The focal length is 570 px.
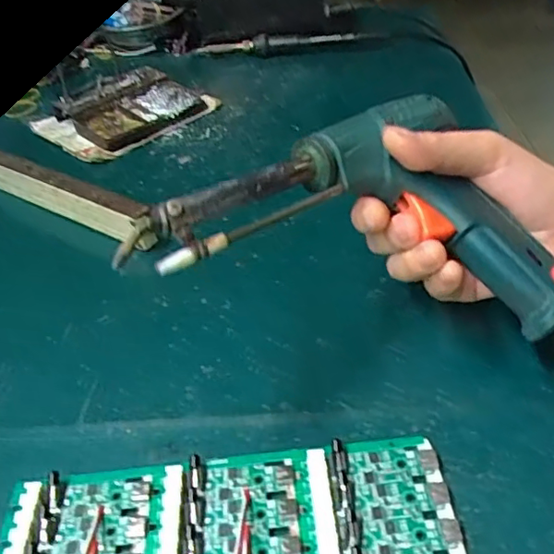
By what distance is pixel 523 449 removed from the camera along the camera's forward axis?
25.5 centimetres

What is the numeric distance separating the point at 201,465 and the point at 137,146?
339 millimetres

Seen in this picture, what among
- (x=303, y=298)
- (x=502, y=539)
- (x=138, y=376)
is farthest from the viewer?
(x=303, y=298)

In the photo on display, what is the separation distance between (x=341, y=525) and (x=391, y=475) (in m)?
0.032

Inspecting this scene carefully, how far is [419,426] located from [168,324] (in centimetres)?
15.4

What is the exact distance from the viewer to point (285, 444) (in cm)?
26.7

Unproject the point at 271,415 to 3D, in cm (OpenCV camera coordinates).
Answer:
(-0.3, 6.9, 28.2)

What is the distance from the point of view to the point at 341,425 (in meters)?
0.274

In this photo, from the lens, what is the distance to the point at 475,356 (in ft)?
0.990

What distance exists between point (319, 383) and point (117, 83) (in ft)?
1.345

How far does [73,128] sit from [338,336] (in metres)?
0.358

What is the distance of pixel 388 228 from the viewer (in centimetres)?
28.6

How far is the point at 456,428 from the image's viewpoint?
267mm

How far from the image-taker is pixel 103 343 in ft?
1.089

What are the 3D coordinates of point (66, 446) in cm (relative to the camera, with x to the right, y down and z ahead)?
(-10.2, 8.2, 27.6)

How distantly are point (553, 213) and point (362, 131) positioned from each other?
0.339 feet

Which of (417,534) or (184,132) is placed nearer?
(417,534)

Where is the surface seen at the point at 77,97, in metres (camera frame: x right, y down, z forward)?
(-0.192, -0.172, 0.548)

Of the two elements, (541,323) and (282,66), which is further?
(282,66)

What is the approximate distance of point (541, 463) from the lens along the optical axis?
0.819 ft

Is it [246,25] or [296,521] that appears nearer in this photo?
[296,521]

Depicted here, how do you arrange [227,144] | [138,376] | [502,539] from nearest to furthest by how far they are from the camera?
[502,539]
[138,376]
[227,144]

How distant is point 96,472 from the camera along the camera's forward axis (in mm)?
263
